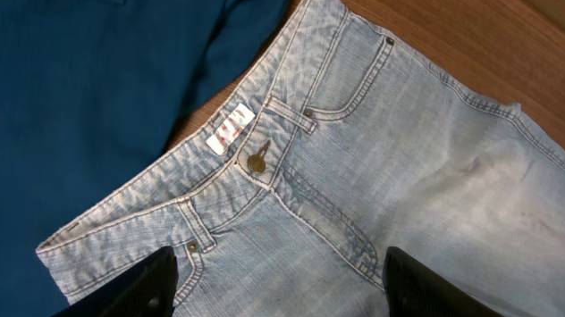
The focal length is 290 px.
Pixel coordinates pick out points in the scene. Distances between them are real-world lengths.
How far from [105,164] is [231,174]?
100mm

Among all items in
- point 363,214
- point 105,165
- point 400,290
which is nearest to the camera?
point 400,290

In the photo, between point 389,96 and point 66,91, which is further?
point 389,96

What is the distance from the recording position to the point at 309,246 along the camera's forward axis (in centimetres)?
27.8

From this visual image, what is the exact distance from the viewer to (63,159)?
217 millimetres

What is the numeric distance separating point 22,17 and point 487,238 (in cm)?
47.1

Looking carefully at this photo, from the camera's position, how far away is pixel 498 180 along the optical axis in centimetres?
32.9

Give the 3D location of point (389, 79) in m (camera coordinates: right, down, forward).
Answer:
(0.110, -0.081, 0.299)

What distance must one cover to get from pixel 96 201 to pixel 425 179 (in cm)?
31.3

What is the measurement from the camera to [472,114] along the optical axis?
325mm

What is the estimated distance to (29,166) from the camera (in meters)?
0.212

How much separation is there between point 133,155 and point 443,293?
0.767ft

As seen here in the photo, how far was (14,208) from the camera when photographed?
21.9cm

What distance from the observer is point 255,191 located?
0.264 m

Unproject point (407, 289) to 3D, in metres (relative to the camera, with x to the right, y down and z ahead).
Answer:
(0.034, 0.036, 0.078)

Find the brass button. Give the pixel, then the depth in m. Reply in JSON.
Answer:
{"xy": [257, 162], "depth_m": 0.265}

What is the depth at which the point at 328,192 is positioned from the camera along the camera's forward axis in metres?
0.289

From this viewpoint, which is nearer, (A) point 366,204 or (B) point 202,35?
(B) point 202,35
